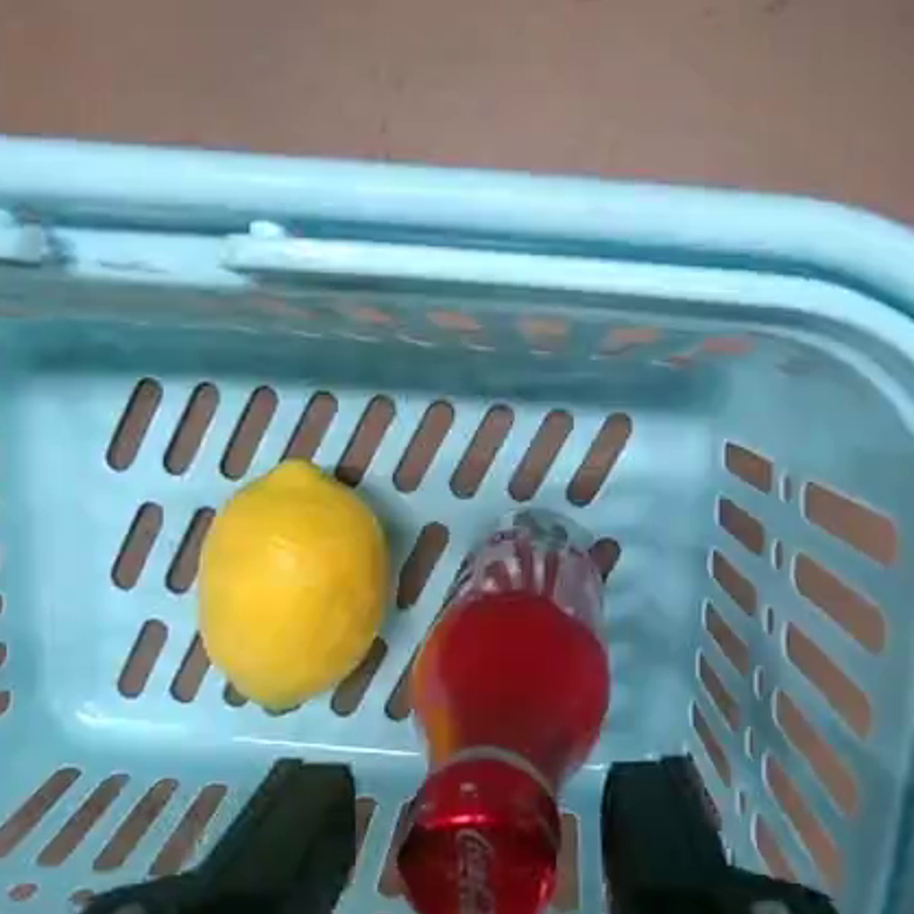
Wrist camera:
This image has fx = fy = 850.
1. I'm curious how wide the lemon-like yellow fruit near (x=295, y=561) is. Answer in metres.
0.071 metres
